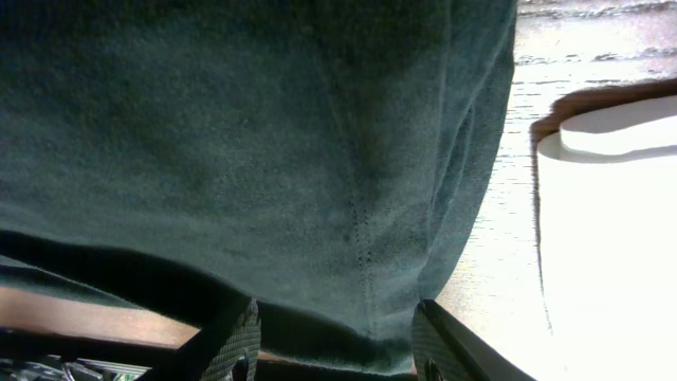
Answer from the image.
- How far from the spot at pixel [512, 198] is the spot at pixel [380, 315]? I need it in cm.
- around 7.3 cm
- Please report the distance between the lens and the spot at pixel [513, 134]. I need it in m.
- around 0.096 m
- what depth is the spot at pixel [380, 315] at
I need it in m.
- around 0.147 m
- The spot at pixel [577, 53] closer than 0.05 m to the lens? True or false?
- false
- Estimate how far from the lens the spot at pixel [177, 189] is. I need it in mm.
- around 106 mm
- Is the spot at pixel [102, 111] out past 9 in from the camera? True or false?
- false
